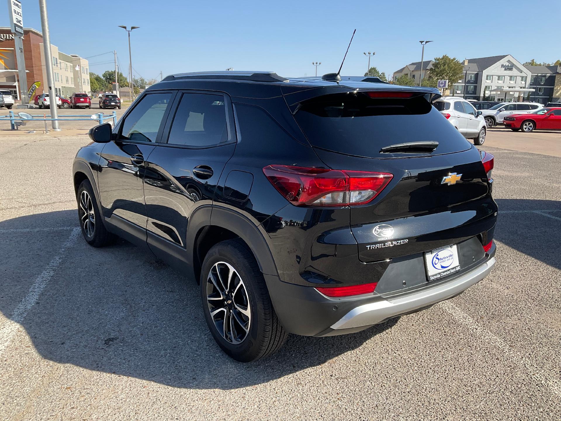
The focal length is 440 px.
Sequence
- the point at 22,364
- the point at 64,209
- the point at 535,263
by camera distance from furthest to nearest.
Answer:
the point at 64,209, the point at 535,263, the point at 22,364

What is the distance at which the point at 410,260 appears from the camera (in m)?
2.48

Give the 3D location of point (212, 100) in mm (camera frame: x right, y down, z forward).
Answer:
(-489, -791, 3156)

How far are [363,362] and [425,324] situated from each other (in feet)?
2.55

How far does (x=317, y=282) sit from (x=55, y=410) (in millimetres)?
1632

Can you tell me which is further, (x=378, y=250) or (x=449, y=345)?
(x=449, y=345)

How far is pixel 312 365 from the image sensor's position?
290 centimetres

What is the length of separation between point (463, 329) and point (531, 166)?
34.1ft

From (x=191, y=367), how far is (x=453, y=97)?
1736 cm

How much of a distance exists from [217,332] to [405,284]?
1329 millimetres

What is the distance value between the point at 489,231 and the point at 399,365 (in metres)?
1.08

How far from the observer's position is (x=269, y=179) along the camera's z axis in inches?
96.3

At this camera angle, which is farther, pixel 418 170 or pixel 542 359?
pixel 542 359

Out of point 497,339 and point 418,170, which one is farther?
point 497,339

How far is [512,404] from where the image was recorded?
250cm

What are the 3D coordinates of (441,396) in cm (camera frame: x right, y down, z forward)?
(94, 109, 257)

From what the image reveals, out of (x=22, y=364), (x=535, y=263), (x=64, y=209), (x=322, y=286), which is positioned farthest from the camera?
(x=64, y=209)

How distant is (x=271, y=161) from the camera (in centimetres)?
248

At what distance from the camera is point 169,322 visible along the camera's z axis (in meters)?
3.39

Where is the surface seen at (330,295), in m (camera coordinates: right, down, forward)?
(0.26, 0.45, 2.34)

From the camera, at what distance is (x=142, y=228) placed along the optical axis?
3820 mm

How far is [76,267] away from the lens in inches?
175

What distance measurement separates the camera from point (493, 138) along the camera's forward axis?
21625mm
